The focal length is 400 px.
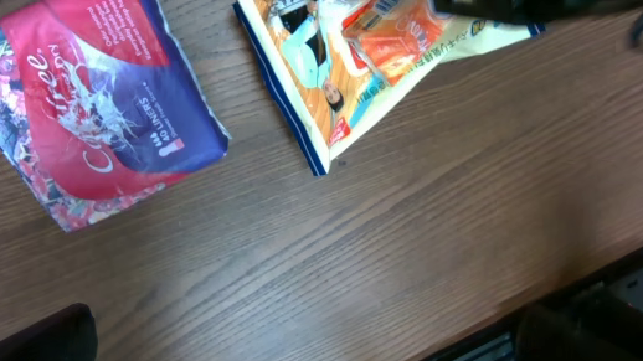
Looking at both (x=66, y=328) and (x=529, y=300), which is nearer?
(x=66, y=328)

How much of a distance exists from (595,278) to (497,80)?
274 millimetres

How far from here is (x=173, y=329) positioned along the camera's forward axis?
13.54 inches

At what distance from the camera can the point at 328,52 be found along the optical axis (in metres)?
0.293

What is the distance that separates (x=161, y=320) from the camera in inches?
13.36

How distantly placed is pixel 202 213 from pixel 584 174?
0.399 meters

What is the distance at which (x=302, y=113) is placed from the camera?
298 millimetres

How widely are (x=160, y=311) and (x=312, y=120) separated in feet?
0.682

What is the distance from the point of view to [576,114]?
422 mm

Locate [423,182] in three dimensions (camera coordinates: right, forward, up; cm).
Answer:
(9.6, 38.6, -0.2)

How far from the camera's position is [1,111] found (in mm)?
221

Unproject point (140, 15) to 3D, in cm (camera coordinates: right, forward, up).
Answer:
(-10.6, 23.0, 9.7)

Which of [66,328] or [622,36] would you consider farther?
[622,36]

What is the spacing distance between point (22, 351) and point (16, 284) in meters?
0.295

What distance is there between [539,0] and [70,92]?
0.805 feet

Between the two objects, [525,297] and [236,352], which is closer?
[236,352]

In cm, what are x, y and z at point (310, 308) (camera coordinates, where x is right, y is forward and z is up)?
(-1.1, 38.1, -12.1)

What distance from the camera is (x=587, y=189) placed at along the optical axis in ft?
1.486

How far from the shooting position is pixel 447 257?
0.416 m

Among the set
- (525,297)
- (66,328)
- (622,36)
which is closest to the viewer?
(66,328)

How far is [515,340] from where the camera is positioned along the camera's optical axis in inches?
3.51

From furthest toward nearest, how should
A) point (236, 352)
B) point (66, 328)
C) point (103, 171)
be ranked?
point (236, 352), point (103, 171), point (66, 328)

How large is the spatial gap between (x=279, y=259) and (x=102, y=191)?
6.46 inches
